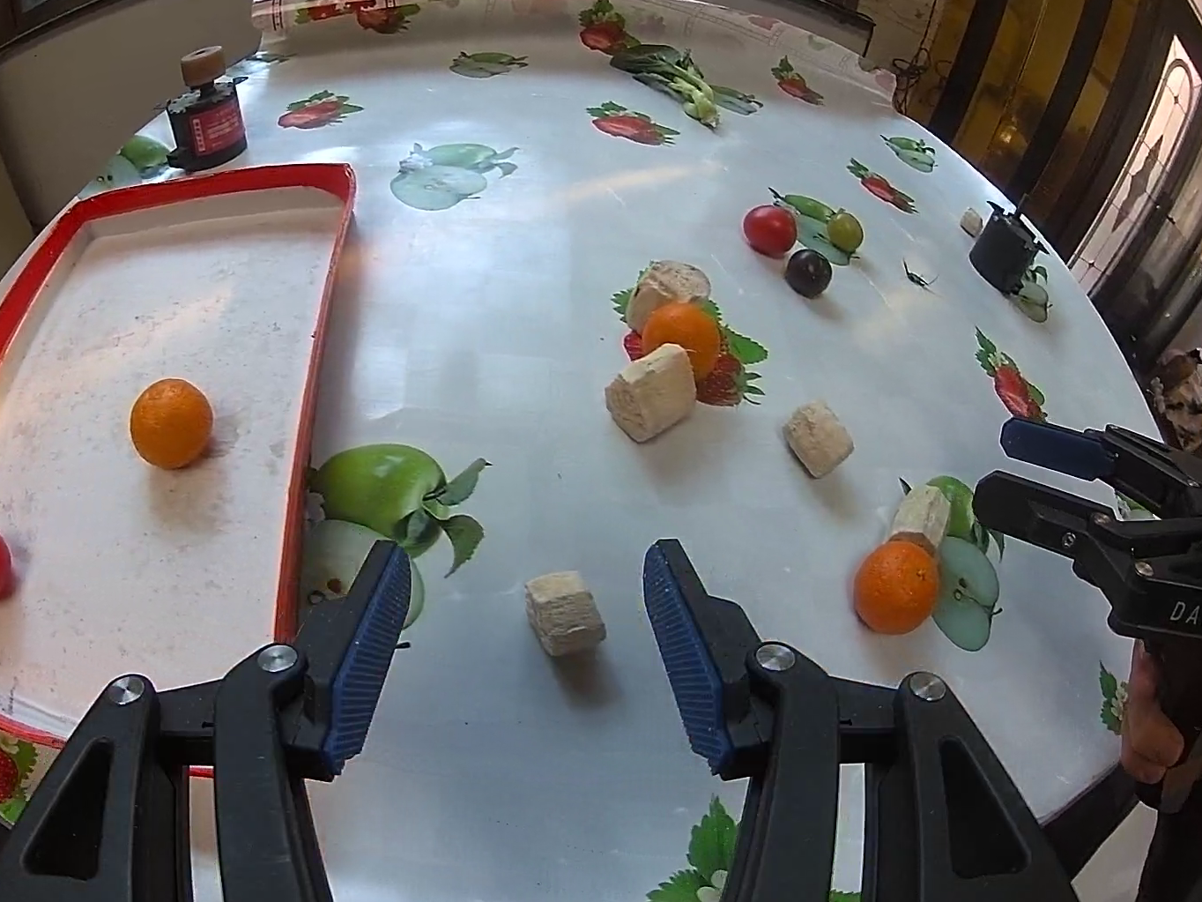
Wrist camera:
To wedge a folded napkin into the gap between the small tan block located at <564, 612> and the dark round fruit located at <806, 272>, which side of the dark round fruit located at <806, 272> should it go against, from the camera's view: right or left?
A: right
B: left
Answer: B
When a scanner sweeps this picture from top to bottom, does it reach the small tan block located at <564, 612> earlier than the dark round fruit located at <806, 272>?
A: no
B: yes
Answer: A
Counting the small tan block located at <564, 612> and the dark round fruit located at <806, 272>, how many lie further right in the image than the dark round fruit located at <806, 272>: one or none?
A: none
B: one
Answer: A
